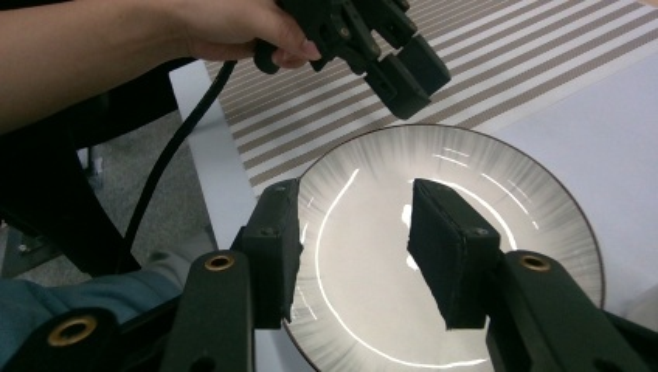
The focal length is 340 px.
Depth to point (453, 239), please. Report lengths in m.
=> 0.074 m
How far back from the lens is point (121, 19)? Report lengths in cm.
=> 24.2 cm
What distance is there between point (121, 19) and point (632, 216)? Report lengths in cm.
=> 38.4 cm
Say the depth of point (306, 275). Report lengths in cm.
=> 22.4 cm
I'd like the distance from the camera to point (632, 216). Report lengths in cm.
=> 22.9 cm
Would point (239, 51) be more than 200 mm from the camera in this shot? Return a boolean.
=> true
